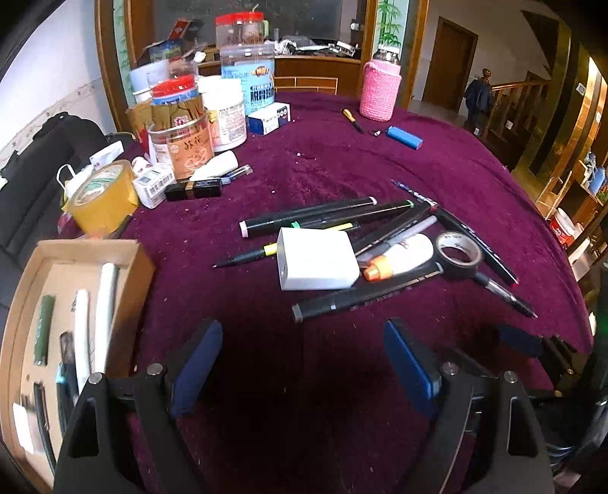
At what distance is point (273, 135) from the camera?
0.36 m

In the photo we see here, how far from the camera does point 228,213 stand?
0.793 feet

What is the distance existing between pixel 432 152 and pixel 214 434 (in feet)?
1.72

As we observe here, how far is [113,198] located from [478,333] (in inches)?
16.55

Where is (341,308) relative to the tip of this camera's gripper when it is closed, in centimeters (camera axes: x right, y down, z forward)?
(2.8, 0.4, 3.4)

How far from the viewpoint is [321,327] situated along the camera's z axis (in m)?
0.17

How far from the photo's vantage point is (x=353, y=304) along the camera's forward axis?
6.59 inches

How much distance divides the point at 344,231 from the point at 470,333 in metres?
0.16

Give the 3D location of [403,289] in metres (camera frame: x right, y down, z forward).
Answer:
(0.085, 0.029, 0.184)

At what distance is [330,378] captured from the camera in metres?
0.15

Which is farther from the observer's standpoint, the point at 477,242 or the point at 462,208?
the point at 462,208

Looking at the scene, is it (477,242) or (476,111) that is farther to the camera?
(476,111)

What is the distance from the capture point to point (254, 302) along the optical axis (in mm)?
182

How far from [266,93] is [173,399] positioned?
0.45 m

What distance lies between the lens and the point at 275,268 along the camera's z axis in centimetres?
20.2

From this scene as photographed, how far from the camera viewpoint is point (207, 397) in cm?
13.3

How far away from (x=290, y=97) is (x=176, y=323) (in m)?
0.56

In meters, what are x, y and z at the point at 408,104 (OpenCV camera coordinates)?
(0.567, -0.809, 0.967)

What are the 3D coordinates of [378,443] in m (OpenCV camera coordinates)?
(0.053, 0.131, 0.117)

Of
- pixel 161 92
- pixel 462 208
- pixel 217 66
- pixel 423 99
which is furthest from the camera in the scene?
pixel 423 99

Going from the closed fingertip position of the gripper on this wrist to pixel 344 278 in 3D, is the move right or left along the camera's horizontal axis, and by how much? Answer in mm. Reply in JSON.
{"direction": "right", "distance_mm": 31}

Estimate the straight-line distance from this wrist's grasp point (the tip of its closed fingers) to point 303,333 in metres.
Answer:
0.04

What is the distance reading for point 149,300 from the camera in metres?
0.17

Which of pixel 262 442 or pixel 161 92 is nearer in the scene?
pixel 262 442

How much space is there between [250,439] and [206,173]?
0.926 feet

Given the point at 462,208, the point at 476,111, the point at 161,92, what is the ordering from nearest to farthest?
the point at 161,92 < the point at 462,208 < the point at 476,111

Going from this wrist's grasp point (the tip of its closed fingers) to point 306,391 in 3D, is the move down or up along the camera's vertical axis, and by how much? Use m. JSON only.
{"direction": "down", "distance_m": 0.060}
